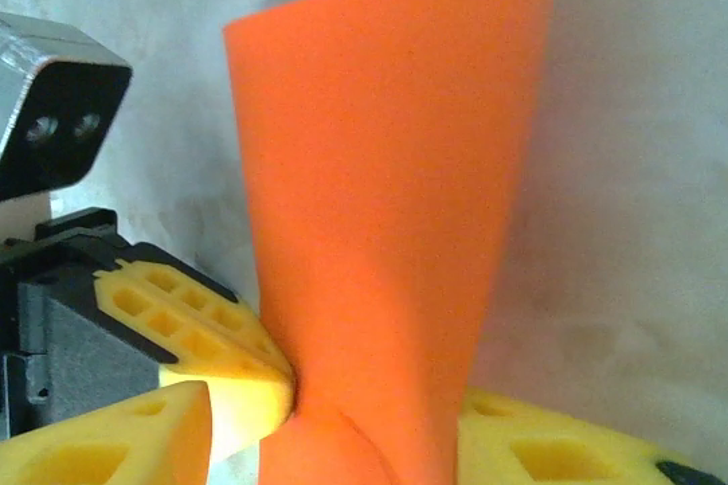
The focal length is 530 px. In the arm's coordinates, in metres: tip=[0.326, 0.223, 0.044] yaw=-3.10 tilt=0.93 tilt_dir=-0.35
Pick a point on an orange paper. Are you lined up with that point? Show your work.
Orange paper: pixel (384, 87)
Going straight down, the gripper lands at: (432, 361)
Gap right in the picture ≈ -0.014 m
Gap up in the picture ≈ 0.058 m
Picture right, in the arm's axes = (cos(yaw), sin(yaw)) = (cos(-3.10), sin(-3.10)) = (-0.999, -0.042)
Picture up, in the arm's axes = (-sin(yaw), cos(yaw)) = (0.042, -0.999)
Move = gap right * picture right + gap up * picture up = -0.014 * (-0.999, -0.042) + 0.058 * (0.042, -0.999) = (0.016, -0.057) m
Target = tip + move = (0.326, 0.223) + (0.016, -0.057) = (0.342, 0.166) m
Distance to move = sqrt(0.016^2 + (-0.057)^2) = 0.059 m
Lined up (within 0.02 m)? 0.059 >= 0.02, so no
